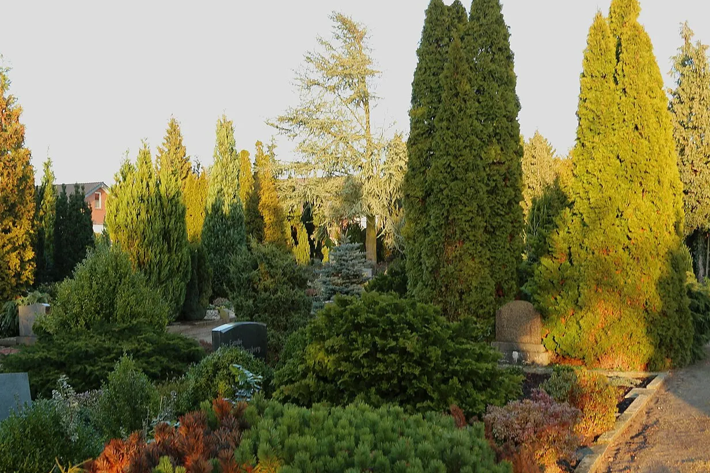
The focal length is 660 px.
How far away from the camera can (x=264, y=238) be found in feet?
92.4

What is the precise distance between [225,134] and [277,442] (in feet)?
87.0

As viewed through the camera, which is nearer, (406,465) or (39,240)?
(406,465)

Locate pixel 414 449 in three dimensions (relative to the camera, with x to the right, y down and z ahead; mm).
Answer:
(307, 1087, 3335)

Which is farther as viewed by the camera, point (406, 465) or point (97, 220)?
point (97, 220)

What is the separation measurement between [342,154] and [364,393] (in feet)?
82.7

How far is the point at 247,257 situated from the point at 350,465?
1096cm

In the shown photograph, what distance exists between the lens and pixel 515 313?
1100 cm

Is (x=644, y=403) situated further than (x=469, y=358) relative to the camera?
Yes

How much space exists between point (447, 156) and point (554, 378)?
485cm

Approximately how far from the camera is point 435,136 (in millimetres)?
11419

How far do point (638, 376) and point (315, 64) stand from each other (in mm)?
23305

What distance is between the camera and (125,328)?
9.46 metres

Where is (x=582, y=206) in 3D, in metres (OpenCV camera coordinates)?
(3.61, -0.47, 10.44)

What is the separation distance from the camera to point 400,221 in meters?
27.5

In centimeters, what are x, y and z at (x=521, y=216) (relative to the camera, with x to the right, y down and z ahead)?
(284, -34, 1121)

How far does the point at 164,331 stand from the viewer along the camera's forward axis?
405 inches

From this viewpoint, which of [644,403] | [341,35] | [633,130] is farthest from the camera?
[341,35]

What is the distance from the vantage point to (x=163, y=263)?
17161 millimetres

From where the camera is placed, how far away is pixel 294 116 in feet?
99.8

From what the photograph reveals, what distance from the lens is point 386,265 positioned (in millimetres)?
28211

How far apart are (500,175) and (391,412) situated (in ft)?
25.6

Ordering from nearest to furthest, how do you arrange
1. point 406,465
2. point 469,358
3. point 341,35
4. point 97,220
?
point 406,465
point 469,358
point 341,35
point 97,220
